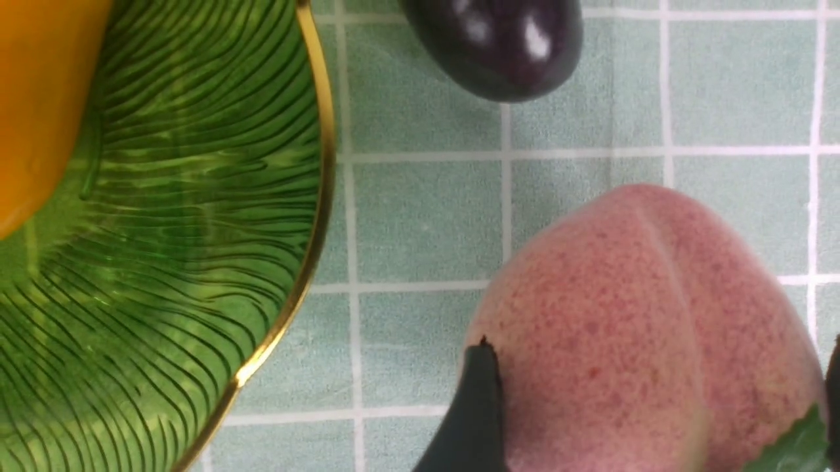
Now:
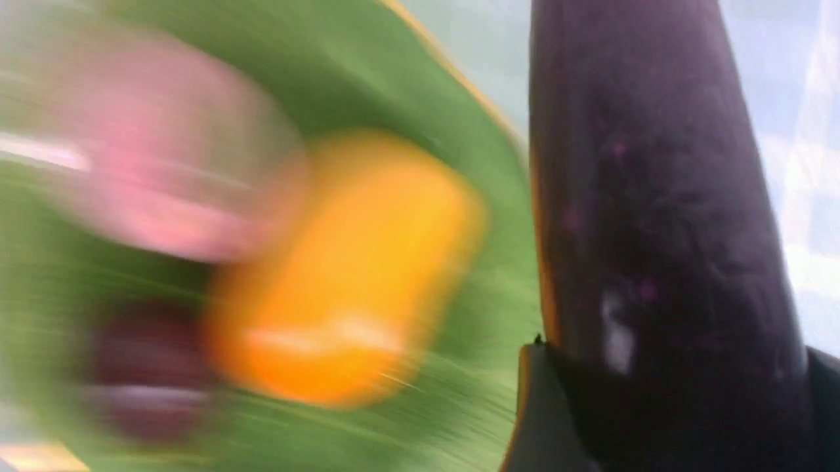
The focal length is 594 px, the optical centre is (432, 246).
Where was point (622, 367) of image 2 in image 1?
moved
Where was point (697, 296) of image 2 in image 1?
moved
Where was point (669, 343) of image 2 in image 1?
moved
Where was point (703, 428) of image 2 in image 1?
moved
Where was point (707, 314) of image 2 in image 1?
moved
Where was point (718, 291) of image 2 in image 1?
moved
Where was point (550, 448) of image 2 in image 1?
on the gripper
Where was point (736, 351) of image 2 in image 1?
moved
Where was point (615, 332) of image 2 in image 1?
moved
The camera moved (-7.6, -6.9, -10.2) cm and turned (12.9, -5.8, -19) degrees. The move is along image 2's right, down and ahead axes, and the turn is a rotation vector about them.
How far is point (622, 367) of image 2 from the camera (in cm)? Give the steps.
Same point in image 1: it moved, so can't triangulate
Depth ≈ 9.7 cm
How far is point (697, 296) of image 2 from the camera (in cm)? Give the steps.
Same point in image 1: it moved, so can't triangulate
Depth ≈ 9.7 cm
